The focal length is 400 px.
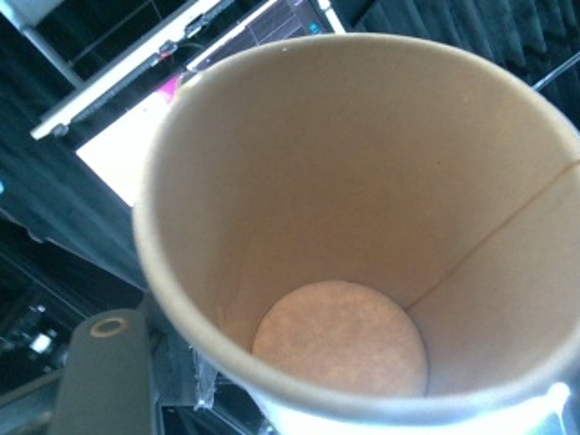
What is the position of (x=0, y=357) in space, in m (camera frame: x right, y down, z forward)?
(-0.731, 0.356, 1.021)

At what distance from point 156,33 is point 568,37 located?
2.046 m

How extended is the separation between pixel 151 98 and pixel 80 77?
0.315 meters

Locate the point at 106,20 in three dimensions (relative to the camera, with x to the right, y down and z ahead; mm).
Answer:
(-832, -892, 1808)

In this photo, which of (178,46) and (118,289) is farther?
(178,46)

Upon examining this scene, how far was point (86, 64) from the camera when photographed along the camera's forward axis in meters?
1.854

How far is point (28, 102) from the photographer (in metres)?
1.861

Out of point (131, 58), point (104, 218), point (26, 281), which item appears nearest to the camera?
point (26, 281)

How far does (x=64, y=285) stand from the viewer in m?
1.238

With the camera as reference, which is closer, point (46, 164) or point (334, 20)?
point (334, 20)

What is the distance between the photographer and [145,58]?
5.028 ft

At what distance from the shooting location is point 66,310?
121.2 cm

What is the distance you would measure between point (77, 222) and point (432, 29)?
2.076 m

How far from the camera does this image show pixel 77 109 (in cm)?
150.5

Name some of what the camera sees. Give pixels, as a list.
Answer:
- paper cup [376, 225]

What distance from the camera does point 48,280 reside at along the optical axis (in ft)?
3.930

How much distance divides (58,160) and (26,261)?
959 millimetres

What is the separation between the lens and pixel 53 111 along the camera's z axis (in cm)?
141.8
